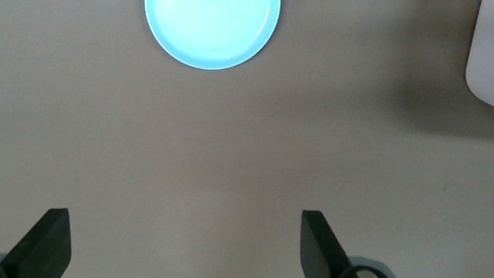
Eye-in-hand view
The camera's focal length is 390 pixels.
Straight-line range from the fingertips to the blue plate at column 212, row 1: 41.8 cm.
